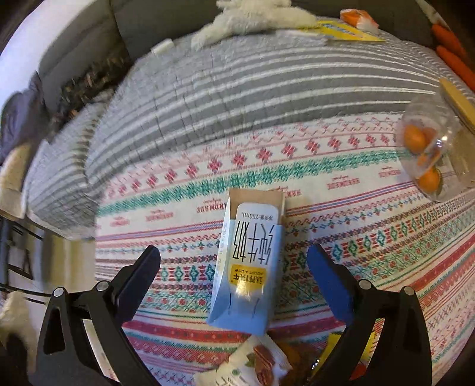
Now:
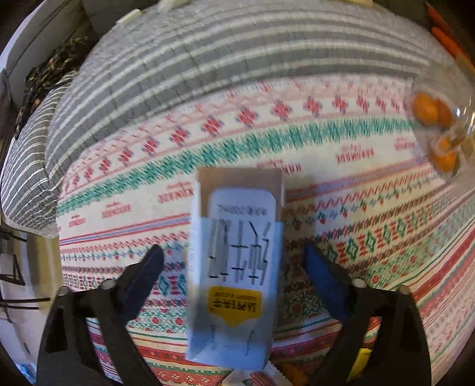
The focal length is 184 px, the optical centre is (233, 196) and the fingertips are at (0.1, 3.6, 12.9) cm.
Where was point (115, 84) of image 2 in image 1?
[161, 116]
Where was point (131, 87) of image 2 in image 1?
[176, 121]
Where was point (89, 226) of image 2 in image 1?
[132, 227]
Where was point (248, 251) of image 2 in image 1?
[259, 242]
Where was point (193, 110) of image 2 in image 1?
[225, 146]
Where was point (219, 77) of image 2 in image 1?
[244, 120]
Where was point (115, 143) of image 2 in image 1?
[161, 164]
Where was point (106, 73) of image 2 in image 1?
[153, 105]
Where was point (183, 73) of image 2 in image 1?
[217, 115]
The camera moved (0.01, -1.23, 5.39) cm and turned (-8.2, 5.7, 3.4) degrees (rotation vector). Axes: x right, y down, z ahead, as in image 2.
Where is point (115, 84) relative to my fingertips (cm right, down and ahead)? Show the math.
Same point in image 1: (161, 116)
Lens distortion: too large to triangulate
Depth ≈ 13.7 cm
Right of the camera ≈ -12.7 cm
Down from the camera ≈ -12.0 cm
From the fingertips = (right, down, depth) - fingertips = (-12.7, -12.0, 13.7) - (0.1, 3.6, 12.9) = (-12.8, -15.6, 0.8) cm
Between the fingers? no
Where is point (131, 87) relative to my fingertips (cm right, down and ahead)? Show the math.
Same point in image 1: (176, 121)
Lens distortion: too large to triangulate
Depth ≈ 13.9 cm
Right of the camera ≈ -10.3 cm
Down from the camera ≈ -11.0 cm
From the fingertips = (right, down, depth) - fingertips = (-10.3, -11.0, 13.9) - (0.1, 3.6, 12.9) = (-10.4, -14.6, 1.0) cm
Between the fingers? no
